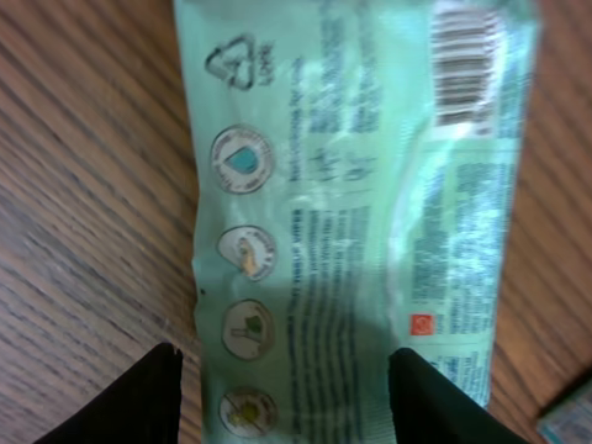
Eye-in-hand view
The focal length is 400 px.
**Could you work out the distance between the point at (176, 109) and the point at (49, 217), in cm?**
About 4.0 cm.

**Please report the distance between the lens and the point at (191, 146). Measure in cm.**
Maybe 9.7 cm.

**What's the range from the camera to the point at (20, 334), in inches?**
The camera is 4.0 in from the point at (20, 334).

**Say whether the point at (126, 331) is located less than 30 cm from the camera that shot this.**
Yep.

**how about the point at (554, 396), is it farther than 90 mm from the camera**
Yep.

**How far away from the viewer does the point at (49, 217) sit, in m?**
Estimated at 0.095 m.

